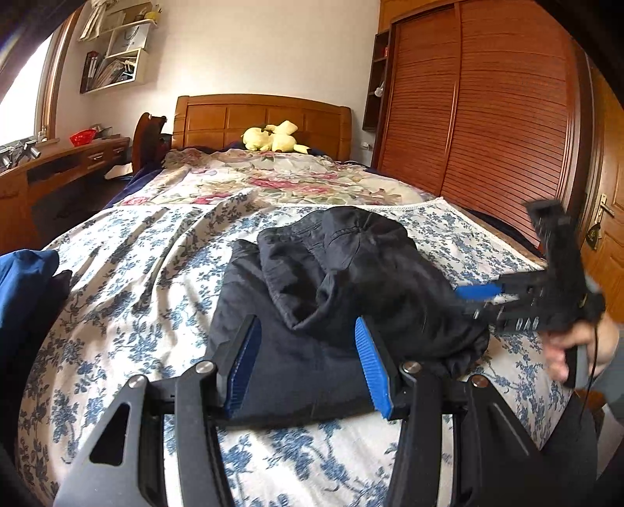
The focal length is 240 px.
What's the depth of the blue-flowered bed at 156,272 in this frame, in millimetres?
317
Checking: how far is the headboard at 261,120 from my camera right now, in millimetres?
1572
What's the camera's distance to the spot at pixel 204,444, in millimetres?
42
